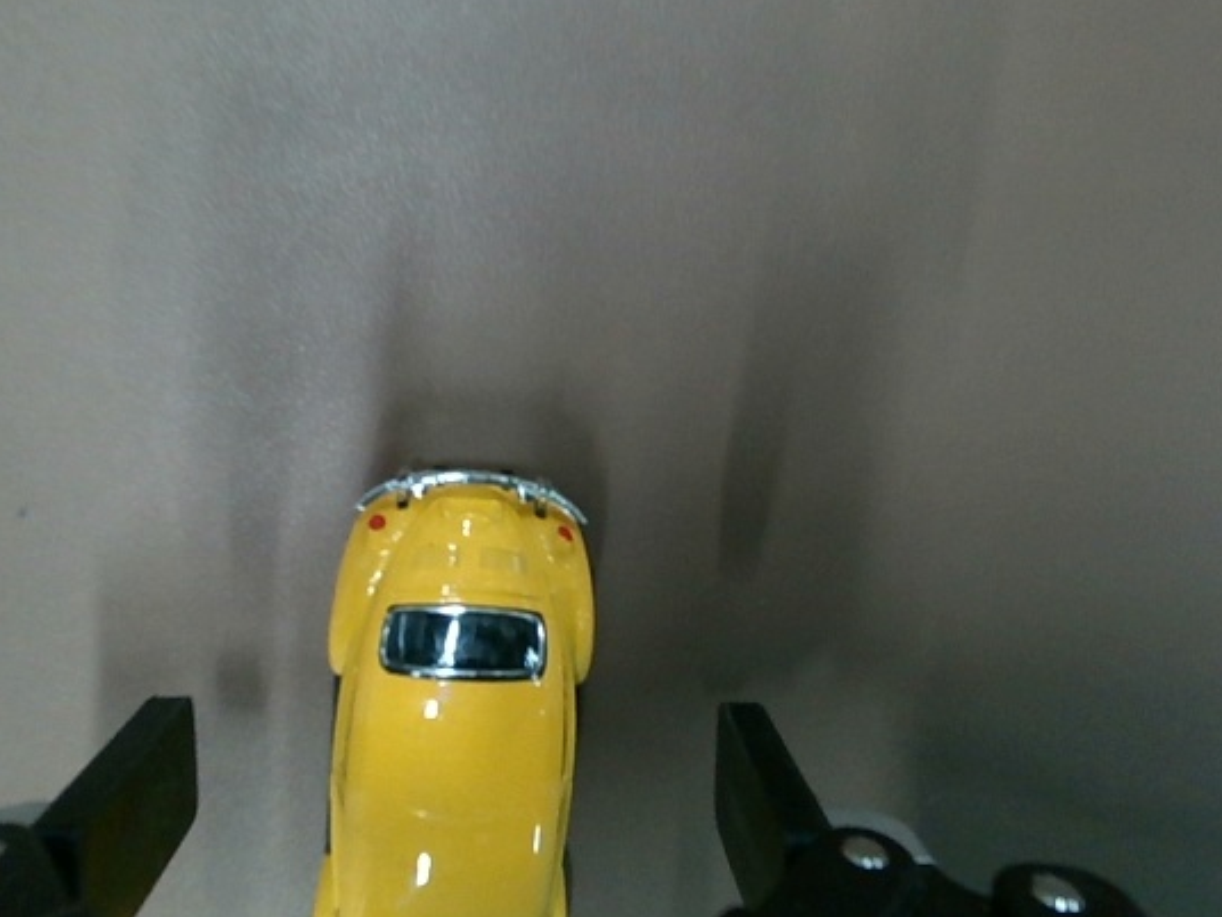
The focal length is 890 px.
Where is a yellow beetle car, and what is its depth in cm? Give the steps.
Position in the image: (459, 648)
Edge pixels: (337, 692), (576, 704)
Size in the image = sqrt((576 - 337)**2 + (704 - 692)**2) = 239 px
Actual size ~ 3.6 cm
Distance = focal length * actual size / size in the image = 890 * 3.6 / 239 = 13.4 cm
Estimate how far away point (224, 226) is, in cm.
15.2
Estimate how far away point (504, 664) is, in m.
0.128
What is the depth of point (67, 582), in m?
0.159
